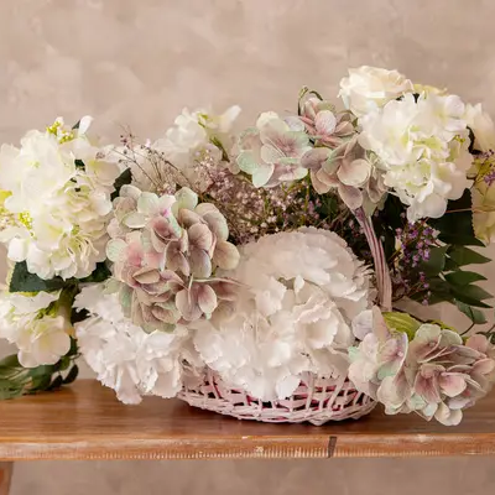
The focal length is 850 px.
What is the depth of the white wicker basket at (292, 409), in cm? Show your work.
Endpoints: (177, 394), (375, 402)
Real size ~ 25.3 cm
Size in pixels = sqrt((375 - 177)**2 + (402 - 394)**2) = 198 px
Distance = focal length * real size / size in pixels = 850 * 25.3 / 198 = 108.6 cm
